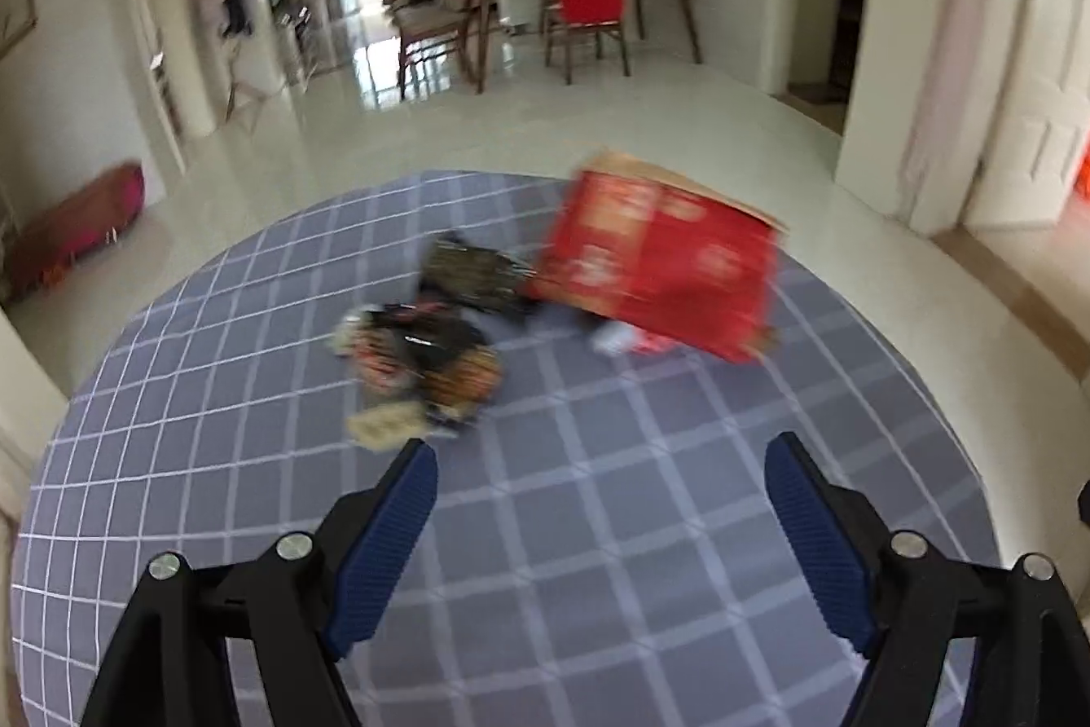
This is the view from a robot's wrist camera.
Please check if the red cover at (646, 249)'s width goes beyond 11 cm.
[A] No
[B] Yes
A
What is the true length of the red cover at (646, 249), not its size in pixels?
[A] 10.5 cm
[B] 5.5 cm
A
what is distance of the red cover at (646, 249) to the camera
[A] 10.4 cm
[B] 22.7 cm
B
